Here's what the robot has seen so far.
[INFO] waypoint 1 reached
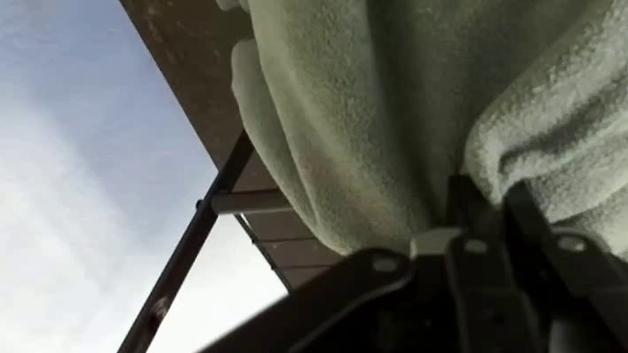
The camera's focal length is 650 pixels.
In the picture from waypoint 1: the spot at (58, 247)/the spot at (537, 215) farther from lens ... the spot at (58, 247)
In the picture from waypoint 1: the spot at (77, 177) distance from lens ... 81.8 centimeters
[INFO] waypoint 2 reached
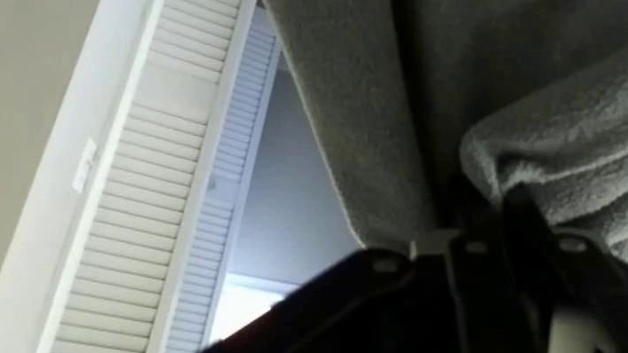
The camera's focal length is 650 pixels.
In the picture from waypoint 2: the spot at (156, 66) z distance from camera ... 169.0 centimeters
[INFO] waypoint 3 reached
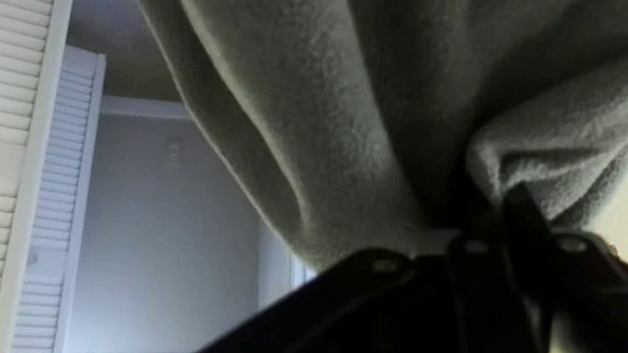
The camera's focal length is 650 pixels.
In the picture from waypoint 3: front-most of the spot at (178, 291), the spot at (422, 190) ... the spot at (422, 190)
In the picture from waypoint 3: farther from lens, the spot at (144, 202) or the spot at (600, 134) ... the spot at (144, 202)
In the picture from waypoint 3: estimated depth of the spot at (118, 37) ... 259.5 centimeters
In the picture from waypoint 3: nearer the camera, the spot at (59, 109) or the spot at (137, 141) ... the spot at (59, 109)
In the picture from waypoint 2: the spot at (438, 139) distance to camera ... 14.8 centimeters
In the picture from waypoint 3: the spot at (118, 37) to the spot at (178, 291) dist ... 108.1 centimeters
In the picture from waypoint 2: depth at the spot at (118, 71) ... 152.0 centimeters
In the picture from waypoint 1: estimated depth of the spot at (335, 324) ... 10.5 centimeters
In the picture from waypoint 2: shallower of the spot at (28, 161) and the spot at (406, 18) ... the spot at (406, 18)
